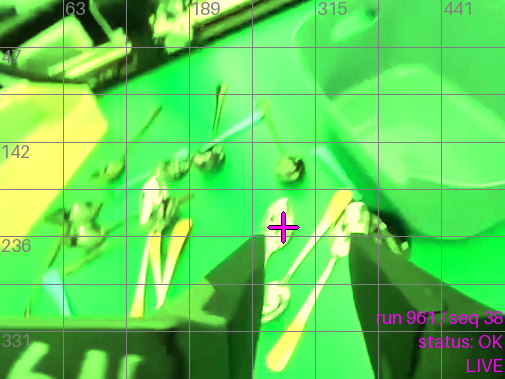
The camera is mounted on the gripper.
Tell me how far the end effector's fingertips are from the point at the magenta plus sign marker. The gap is 248 millimetres.
